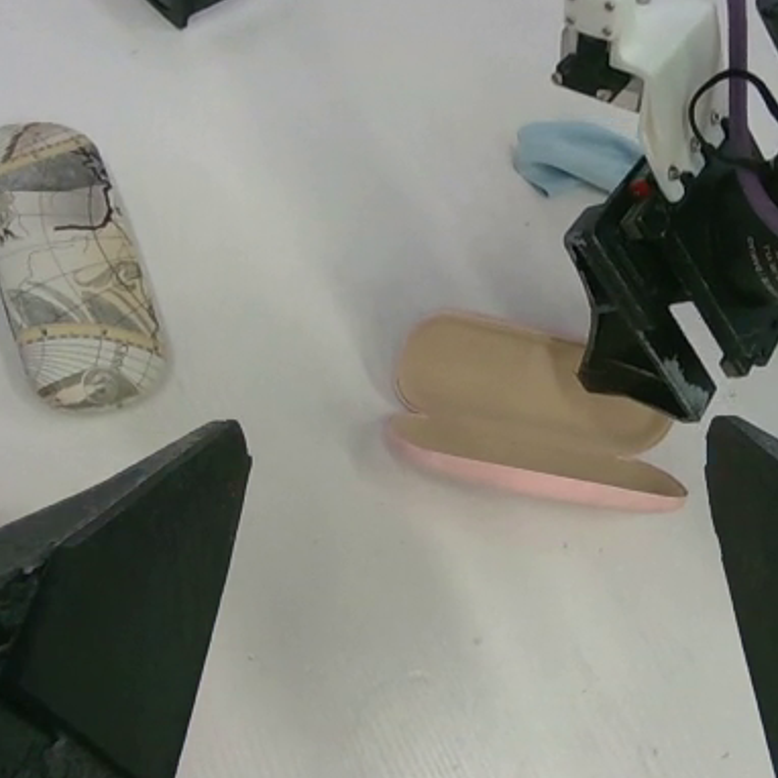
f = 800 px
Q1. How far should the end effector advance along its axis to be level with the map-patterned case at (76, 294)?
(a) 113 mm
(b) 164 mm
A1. (b) 164 mm

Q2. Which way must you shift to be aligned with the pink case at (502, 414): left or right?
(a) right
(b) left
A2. (a) right

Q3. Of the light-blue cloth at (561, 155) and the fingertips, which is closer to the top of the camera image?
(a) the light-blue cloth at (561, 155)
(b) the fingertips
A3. (a) the light-blue cloth at (561, 155)

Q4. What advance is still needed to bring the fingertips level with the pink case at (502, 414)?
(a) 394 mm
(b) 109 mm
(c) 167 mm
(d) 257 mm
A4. (c) 167 mm

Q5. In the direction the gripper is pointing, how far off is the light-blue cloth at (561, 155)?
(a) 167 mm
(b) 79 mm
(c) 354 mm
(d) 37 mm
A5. (c) 354 mm

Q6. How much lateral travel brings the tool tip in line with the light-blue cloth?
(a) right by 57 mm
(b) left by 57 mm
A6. (a) right by 57 mm

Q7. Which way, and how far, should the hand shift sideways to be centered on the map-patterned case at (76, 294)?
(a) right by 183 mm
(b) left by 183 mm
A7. (b) left by 183 mm

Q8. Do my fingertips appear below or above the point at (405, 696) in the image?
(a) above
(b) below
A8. (a) above

